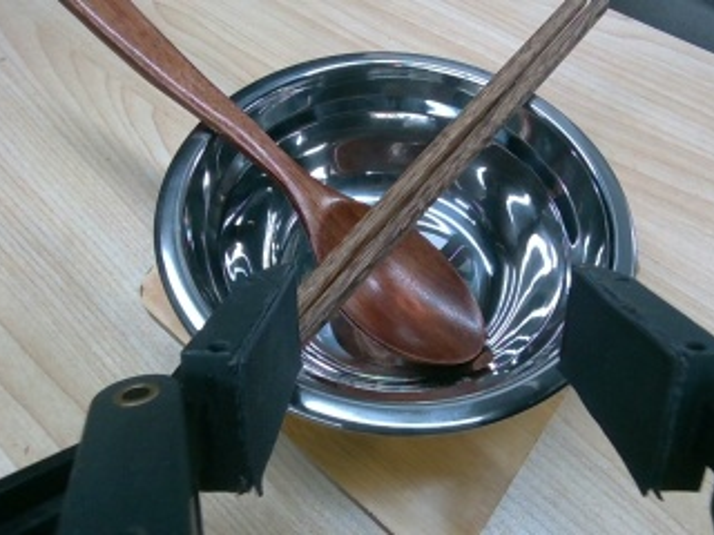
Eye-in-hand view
the wooden spoon @ (387,279) depth:
6.0 in.
depth reading for the steel bowl @ (567,168):
6.0 in.
distance to the point at (340,504) minus distance to the point at (623,402):
2.6 in.
measured depth of the point at (70,257):
7.4 in.
closer to viewer the point at (547,351) vs the point at (666,355):
The point at (666,355).
estimated depth of the point at (237,335):
2.9 in.
the point at (43,192) camera range:
8.1 in.
